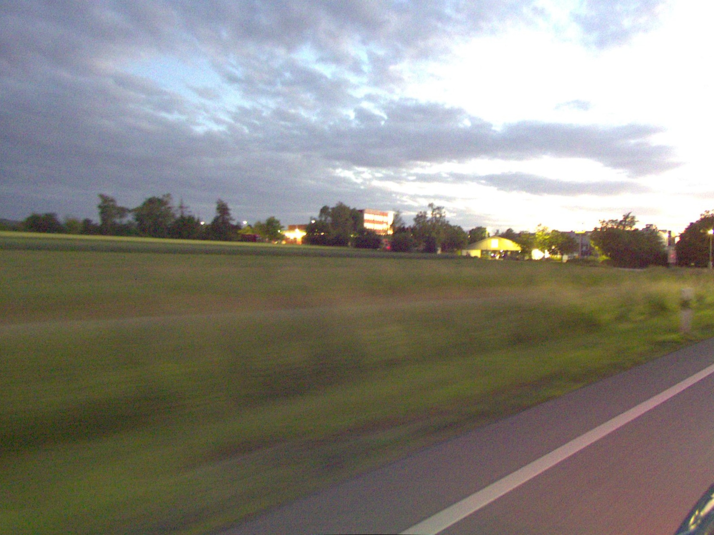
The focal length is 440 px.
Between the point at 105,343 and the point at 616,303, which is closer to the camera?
the point at 105,343

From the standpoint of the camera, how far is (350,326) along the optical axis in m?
6.34

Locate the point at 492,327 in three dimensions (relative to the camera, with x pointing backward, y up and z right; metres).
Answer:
(-8.43, -1.11, 2.62)

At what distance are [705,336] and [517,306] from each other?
396cm

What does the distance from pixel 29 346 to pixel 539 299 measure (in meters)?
9.39

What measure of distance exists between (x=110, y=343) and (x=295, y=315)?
267cm

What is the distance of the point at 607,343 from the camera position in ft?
26.8

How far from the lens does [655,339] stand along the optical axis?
8.67 meters

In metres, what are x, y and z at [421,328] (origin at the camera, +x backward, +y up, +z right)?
(-8.28, -1.10, 1.21)

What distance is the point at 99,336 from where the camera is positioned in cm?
524

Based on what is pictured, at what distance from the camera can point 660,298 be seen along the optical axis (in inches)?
546

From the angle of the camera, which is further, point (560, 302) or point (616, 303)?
point (616, 303)

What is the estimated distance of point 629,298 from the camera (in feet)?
42.3

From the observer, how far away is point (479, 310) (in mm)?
9323

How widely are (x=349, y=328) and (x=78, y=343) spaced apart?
353 cm

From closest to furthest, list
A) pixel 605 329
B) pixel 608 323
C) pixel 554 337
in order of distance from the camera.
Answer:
1. pixel 554 337
2. pixel 605 329
3. pixel 608 323

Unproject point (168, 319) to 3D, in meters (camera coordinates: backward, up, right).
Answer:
(-5.57, -0.62, -2.33)

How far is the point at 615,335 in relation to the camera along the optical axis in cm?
932

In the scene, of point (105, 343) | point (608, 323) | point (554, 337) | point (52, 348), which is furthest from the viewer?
point (608, 323)

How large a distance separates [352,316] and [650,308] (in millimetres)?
11027

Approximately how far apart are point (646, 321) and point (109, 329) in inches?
474

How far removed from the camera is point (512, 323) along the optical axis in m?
8.71
